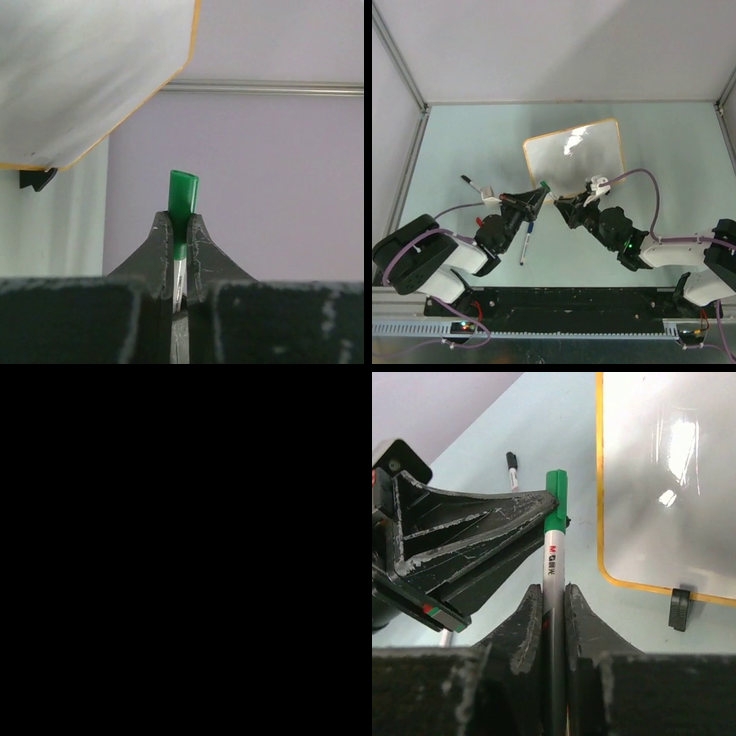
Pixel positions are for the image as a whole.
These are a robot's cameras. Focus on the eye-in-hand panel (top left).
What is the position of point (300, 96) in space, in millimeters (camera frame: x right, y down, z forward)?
(340, -244, 926)

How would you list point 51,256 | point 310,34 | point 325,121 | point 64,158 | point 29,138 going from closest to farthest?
point 29,138, point 64,158, point 51,256, point 310,34, point 325,121

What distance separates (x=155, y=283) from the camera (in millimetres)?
73

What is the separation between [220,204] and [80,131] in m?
0.560

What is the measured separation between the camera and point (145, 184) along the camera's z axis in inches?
33.13

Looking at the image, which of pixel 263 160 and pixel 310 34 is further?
pixel 263 160

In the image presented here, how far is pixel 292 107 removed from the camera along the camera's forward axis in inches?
36.09

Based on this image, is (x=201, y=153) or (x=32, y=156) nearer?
(x=32, y=156)

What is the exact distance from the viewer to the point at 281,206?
83.8 centimetres

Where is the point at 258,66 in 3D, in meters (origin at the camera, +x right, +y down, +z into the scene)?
(0.201, -0.302, 0.847)

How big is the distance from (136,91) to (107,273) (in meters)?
0.552

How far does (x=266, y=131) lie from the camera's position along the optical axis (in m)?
0.895

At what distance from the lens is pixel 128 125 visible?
0.886 m

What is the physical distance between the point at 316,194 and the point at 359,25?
406 mm

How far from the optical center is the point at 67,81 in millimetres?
218

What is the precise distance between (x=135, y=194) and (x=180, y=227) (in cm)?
72.0

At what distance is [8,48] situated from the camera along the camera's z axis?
151 mm
